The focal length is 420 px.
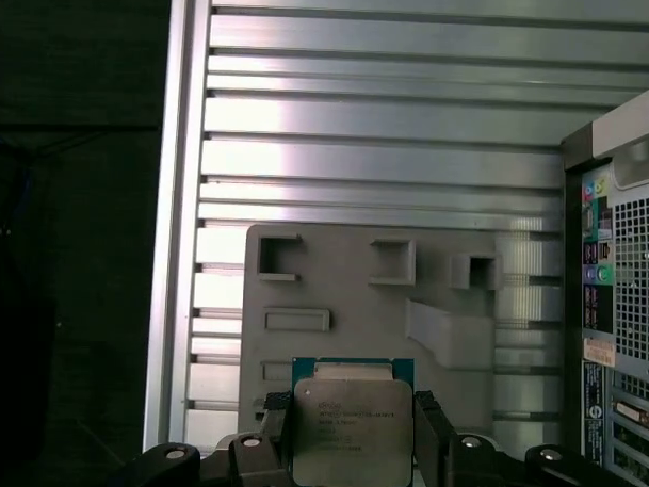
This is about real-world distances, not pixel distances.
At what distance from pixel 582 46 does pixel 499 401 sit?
0.33 meters

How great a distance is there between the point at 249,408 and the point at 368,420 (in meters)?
0.24

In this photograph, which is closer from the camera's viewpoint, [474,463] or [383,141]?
[474,463]

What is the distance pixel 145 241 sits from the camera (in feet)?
3.96

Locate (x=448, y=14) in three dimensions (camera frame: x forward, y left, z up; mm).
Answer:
(389, -115, 213)

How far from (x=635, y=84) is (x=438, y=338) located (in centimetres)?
33.4

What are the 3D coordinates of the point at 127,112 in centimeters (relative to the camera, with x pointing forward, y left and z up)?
(123.8, 58.0, 38.6)

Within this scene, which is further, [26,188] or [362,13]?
[26,188]

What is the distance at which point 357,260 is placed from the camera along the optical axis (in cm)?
36.9

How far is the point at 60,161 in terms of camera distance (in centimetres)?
122.9

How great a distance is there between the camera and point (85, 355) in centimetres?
118.9

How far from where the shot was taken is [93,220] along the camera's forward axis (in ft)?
3.99

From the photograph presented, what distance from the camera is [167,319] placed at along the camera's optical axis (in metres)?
0.37

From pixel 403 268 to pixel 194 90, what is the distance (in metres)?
0.25

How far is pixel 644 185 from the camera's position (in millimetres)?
289

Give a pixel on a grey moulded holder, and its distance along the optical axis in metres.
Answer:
(361, 302), 0.367 metres

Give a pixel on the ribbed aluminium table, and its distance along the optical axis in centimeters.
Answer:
(382,101), 38.5 centimeters

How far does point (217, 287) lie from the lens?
37.5 cm

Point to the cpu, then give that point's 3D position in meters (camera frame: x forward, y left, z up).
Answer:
(350, 426), at (0.149, -0.009, -0.065)
